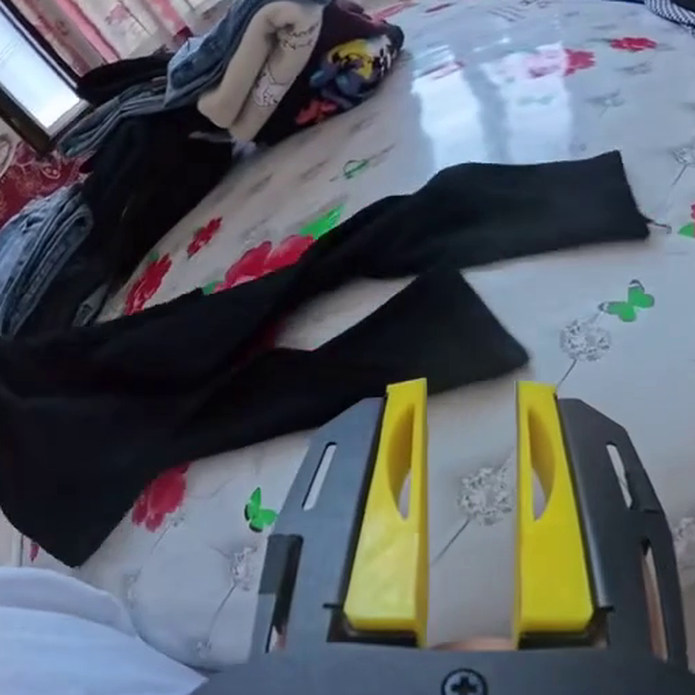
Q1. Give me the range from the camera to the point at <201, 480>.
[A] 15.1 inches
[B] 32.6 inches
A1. [A] 15.1 inches

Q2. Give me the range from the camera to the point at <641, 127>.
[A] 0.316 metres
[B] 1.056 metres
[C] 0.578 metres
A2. [A] 0.316 metres

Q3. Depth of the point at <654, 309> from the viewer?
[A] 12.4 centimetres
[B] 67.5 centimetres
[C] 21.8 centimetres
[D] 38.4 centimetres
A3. [C] 21.8 centimetres

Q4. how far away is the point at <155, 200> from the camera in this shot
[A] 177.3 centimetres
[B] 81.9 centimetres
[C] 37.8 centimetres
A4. [B] 81.9 centimetres

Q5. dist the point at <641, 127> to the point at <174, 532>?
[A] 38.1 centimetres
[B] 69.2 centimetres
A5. [B] 69.2 centimetres

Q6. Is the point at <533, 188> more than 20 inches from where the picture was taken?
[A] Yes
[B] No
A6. [B] No

